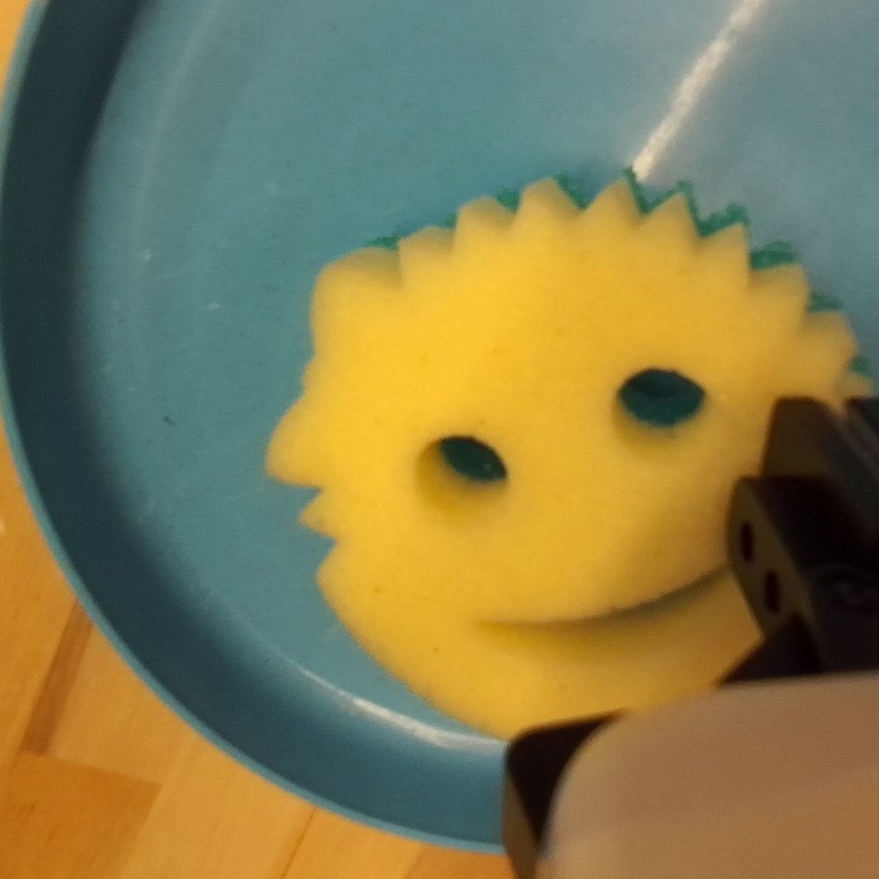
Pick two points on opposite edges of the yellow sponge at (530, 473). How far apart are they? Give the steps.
True size ≈ 9.3 cm
Endpoints: (430, 702), (649, 207)
Size in pixels = √((649 − 430)² + (702 − 207)²) = 541 px
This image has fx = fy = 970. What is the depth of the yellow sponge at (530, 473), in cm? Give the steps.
Distance from the camera = focal length × true size ÷ size in pixels = 970 × 9.3 ÷ 541 = 16.7 cm
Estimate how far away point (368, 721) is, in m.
0.235
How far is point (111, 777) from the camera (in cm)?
23.8
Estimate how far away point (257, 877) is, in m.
0.258
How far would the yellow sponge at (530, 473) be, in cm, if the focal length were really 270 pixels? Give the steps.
Distance from the camera = focal length × true size ÷ size in pixels = 270 × 9.3 ÷ 541 = 4.6 cm
